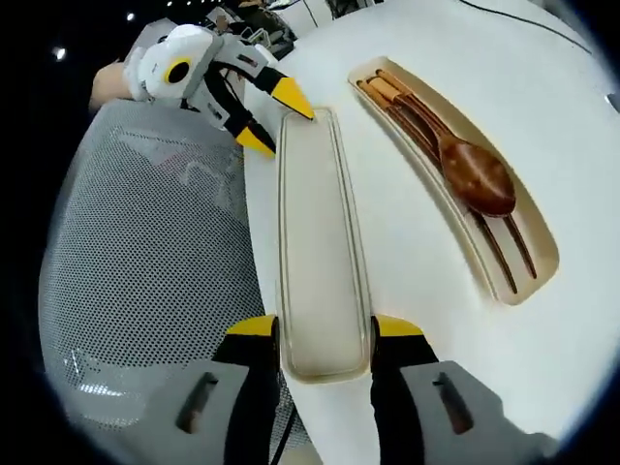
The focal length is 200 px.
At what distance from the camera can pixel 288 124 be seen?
19.0 cm

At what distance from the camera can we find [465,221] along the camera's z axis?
0.330 feet

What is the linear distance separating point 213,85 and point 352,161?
16.5cm

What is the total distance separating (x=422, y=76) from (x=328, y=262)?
0.207 meters

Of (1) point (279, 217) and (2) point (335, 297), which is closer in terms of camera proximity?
(2) point (335, 297)

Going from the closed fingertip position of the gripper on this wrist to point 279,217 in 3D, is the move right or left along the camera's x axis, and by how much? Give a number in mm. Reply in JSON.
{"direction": "left", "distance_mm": 41}

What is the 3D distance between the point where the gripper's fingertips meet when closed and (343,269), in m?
0.028

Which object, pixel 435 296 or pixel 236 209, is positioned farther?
pixel 236 209

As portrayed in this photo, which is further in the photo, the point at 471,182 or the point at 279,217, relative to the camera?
the point at 279,217

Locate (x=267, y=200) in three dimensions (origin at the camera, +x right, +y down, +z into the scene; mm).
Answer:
(-54, -28, 206)

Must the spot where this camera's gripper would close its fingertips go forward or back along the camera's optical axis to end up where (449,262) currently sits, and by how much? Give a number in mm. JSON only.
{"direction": "back", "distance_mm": 19}

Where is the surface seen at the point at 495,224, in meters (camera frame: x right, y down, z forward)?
(0.105, -0.002, 0.089)

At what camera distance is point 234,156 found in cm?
27.7

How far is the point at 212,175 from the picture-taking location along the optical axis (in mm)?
244

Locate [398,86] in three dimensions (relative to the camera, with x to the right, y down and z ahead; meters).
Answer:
(0.073, -0.131, 0.149)

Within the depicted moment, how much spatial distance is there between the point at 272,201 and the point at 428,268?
0.505ft

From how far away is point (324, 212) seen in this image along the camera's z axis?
148mm

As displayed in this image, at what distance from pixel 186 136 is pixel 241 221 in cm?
16.7

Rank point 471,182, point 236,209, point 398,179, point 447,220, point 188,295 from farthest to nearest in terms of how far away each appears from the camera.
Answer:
point 236,209 → point 188,295 → point 398,179 → point 447,220 → point 471,182

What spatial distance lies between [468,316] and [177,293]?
0.809ft

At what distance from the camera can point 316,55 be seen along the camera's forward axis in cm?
26.3

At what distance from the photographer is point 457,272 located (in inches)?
4.07

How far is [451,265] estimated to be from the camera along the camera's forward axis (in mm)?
107

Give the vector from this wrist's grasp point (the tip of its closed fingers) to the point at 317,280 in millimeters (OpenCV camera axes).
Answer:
(-13, -21, 1)

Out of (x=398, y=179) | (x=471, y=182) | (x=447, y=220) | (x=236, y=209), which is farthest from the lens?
(x=236, y=209)

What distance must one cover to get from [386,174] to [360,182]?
0.82 inches

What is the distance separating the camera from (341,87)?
0.201m
